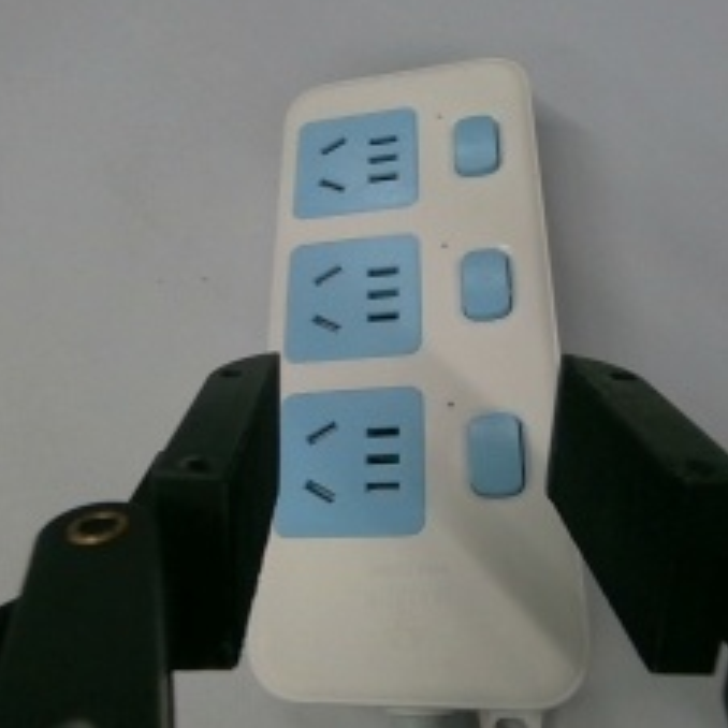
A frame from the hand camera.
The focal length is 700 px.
In reality, the small blue switch at pixel 497,426 is 11 mm wide.
Lengthwise, the small blue switch at pixel 497,426 comes in at around 18 mm.
The camera's distance to the white power strip comes out to 144 mm.
